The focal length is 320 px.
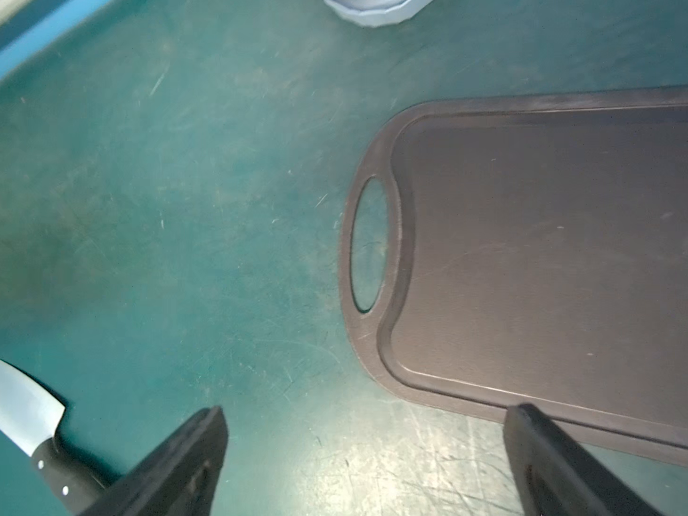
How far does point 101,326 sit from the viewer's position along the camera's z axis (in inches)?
13.22

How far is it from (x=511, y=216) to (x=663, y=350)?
0.371 feet

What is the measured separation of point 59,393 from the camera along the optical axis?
1.151ft

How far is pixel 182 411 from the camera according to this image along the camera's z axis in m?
0.294

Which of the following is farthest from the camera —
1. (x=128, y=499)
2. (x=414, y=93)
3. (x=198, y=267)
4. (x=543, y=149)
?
(x=198, y=267)

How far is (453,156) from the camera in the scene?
22.9cm

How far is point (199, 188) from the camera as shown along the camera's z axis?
305 millimetres

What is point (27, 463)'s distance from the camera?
14.17 inches

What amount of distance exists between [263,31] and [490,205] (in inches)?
9.76

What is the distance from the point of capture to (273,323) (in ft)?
0.880

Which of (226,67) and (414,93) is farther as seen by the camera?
(226,67)

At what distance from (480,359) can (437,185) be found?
0.119m

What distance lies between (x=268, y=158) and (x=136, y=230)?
0.528 feet

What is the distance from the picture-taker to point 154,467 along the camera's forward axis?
0.229ft

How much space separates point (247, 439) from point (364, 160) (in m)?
0.236

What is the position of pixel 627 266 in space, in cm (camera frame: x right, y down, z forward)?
(17.5, 0.5, 18.9)

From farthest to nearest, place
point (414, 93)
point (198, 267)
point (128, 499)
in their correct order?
point (198, 267)
point (414, 93)
point (128, 499)

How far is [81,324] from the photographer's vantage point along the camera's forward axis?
34.6 centimetres

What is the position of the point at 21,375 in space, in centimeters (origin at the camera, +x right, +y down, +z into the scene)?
(-36.5, 12.5, 37.2)

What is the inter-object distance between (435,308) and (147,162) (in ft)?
1.023

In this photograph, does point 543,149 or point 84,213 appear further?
point 84,213

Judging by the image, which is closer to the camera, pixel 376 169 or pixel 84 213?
pixel 376 169

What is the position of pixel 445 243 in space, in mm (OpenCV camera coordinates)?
(74, -10, 226)
